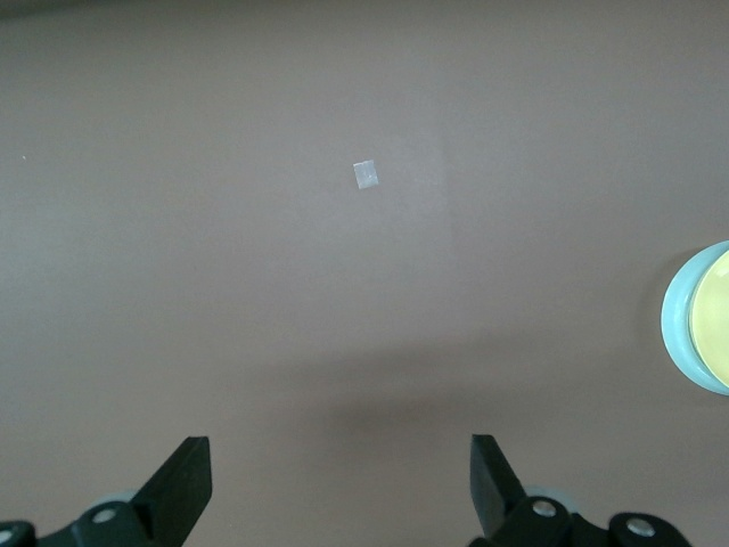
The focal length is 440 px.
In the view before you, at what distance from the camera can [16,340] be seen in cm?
55.4

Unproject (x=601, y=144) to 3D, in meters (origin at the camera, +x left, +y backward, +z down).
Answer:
(-0.266, -0.498, -0.152)

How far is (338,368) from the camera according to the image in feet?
1.735

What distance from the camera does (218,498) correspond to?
0.546 meters

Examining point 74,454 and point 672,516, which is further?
point 74,454

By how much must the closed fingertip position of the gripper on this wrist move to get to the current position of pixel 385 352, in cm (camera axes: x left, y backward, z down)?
(-3.1, -36.0, 2.6)

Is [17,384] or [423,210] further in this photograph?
[17,384]

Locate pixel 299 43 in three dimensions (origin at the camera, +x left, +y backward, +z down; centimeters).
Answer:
(8.1, -51.4, -27.5)

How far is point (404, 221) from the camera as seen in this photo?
51.6cm

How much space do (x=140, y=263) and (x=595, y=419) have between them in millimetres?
575

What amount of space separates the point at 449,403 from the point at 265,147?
14.70 inches

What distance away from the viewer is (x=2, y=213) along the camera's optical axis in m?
0.547

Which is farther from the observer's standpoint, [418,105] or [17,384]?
[17,384]

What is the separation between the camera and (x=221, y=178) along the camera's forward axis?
528 mm

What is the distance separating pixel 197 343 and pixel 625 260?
1.691 feet

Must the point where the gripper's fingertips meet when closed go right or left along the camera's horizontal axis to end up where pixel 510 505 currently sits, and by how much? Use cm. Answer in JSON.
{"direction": "right", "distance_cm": 4.7}

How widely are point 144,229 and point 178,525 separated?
1.588ft

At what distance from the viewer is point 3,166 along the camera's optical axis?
0.544 meters

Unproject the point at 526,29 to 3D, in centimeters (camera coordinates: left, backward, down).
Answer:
(-18.0, -49.7, -28.3)

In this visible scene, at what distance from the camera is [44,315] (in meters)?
0.550

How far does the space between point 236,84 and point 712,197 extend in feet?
1.846

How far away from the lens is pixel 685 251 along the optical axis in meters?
0.498

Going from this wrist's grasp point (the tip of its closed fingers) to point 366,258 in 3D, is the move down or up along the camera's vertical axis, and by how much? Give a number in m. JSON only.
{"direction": "up", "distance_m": 0.086}

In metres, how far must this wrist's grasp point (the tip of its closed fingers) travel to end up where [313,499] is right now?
0.432

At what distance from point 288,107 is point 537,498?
0.501 meters
